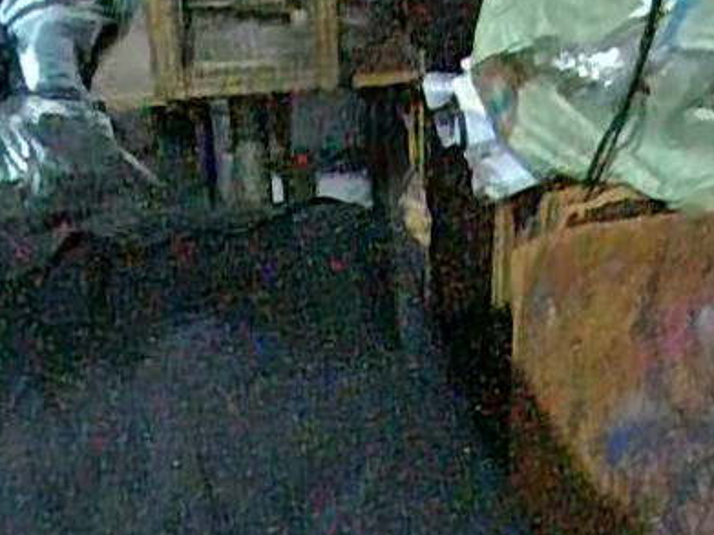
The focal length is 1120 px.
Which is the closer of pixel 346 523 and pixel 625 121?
pixel 625 121

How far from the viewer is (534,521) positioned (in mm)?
1377

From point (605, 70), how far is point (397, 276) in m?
0.36

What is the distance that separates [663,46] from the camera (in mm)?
1146

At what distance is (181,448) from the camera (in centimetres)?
131.0

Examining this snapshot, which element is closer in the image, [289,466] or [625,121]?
[625,121]

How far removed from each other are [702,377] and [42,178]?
0.83 metres

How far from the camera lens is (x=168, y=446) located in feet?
4.22

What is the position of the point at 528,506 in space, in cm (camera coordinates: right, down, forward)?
(21.0, 29.1, 137.5)

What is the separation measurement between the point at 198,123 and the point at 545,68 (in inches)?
21.93

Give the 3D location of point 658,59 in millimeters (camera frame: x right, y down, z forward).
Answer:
(320, -221, 1159)

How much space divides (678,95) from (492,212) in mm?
289

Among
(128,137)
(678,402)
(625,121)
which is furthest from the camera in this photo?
(128,137)

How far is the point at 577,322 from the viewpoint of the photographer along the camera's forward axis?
1292 mm

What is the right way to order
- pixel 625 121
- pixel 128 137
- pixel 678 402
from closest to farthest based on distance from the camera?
pixel 625 121
pixel 678 402
pixel 128 137

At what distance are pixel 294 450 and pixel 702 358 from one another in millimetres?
504

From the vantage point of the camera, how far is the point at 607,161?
1.24 metres

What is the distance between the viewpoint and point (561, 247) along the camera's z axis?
123.6 centimetres

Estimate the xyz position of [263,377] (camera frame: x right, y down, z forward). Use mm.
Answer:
(-112, 132, 1377)

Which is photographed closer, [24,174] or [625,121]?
[625,121]

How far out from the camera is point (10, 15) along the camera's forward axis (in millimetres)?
1524

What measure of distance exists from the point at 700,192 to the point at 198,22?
0.65 meters

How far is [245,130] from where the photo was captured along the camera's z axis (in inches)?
63.98
